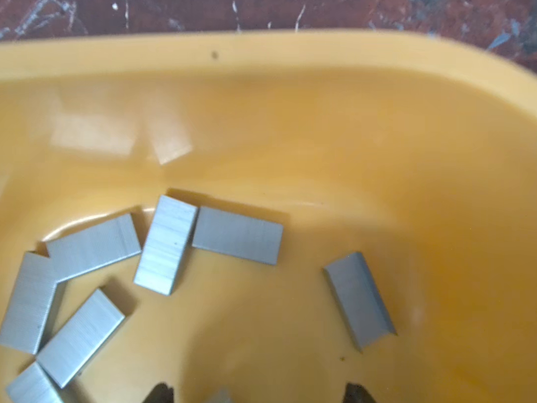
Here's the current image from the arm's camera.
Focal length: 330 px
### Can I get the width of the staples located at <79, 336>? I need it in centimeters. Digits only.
1.2

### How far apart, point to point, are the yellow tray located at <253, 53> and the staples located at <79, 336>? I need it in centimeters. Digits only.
9.4

